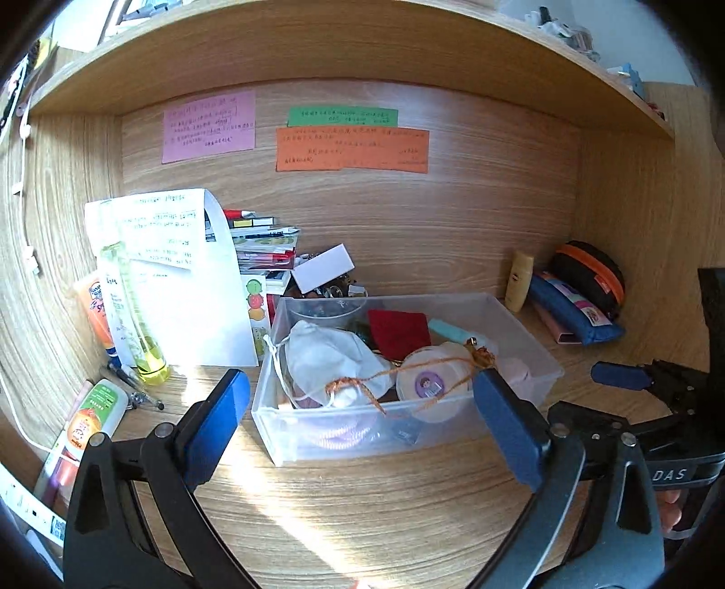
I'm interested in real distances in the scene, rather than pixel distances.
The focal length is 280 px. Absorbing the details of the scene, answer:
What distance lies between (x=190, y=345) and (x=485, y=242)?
45.8 centimetres

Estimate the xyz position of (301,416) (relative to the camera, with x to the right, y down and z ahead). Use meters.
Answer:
(-0.039, 0.080, 0.166)

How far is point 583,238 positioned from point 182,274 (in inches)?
24.77

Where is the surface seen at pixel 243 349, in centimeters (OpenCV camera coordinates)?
(-14.0, 6.6, 30.1)

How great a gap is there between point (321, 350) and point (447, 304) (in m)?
0.182

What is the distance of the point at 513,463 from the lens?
2.57 inches

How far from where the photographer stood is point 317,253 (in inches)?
15.60

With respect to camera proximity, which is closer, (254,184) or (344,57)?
(344,57)

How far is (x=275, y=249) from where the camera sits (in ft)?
0.896

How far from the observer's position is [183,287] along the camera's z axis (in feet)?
0.845

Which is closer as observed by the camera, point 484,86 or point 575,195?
point 484,86

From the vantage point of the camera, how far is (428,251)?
418 mm

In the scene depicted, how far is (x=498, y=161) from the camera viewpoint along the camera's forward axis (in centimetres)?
36.4

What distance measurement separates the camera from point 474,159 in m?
0.361

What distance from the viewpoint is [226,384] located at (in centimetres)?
9.3

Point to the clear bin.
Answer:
(501,326)

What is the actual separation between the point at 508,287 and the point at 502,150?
23.0 centimetres

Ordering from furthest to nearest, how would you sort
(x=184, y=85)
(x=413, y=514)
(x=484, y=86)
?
(x=484, y=86), (x=184, y=85), (x=413, y=514)
